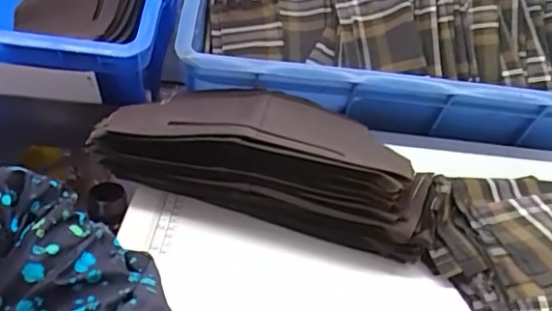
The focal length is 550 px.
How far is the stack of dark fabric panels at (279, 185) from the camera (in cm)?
52.9
